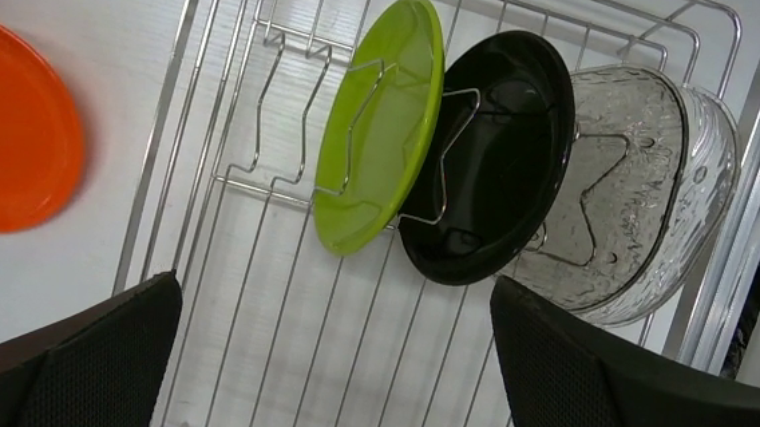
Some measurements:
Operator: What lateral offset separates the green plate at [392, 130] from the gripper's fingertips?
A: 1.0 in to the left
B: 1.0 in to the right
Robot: B
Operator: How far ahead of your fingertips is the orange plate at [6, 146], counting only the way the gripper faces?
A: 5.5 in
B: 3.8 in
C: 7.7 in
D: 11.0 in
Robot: C
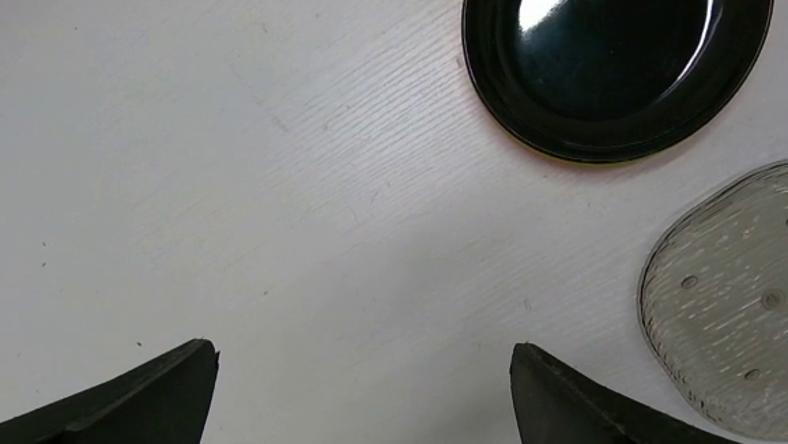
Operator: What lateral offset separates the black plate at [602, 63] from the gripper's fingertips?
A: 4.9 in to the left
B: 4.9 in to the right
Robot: B
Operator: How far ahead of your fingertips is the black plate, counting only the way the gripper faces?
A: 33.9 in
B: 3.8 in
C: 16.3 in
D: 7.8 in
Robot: D
